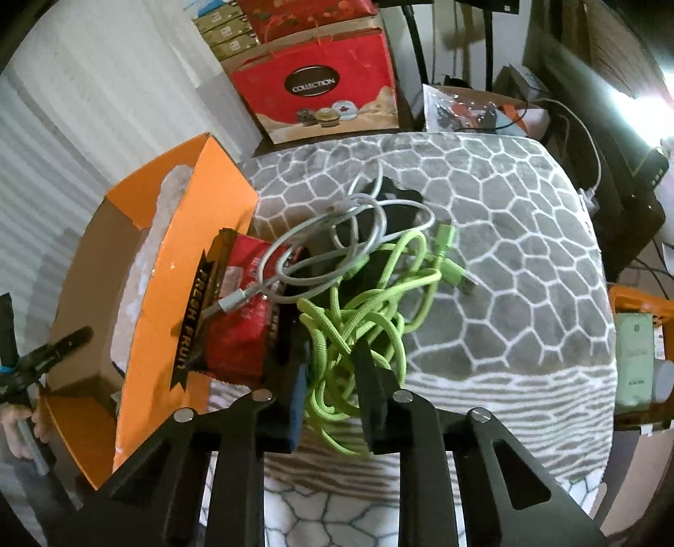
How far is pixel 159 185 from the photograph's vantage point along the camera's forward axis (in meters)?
0.240

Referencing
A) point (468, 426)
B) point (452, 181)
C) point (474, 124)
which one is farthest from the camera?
point (474, 124)

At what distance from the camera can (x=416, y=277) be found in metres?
0.160

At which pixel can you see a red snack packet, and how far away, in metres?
(244, 320), 0.153 metres

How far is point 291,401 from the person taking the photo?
78mm

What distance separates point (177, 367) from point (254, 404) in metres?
0.105

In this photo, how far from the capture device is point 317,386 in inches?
4.94

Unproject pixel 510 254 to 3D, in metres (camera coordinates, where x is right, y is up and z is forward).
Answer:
(0.137, 0.019, 0.163)

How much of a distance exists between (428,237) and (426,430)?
0.504 ft

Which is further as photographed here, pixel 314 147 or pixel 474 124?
pixel 474 124

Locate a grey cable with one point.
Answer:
[312,236]

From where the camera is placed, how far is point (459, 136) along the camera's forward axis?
8.74 inches

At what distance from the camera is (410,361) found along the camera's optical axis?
156 mm

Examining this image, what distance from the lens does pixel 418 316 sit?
0.163 m

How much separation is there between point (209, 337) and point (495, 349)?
18.5 cm

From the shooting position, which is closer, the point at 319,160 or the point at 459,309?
the point at 459,309

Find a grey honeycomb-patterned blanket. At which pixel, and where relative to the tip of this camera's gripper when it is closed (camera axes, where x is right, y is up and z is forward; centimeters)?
(506,236), offset (13.8, 7.0, 4.0)

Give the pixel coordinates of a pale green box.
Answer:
(636, 362)

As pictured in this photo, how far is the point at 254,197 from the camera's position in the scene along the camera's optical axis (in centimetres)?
25.3

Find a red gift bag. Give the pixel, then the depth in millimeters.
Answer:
(324, 88), 440 millimeters

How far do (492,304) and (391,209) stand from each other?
109 millimetres

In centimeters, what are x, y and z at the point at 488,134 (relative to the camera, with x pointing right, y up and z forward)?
(17.4, 16.0, 21.5)

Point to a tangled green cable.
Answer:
(371, 303)
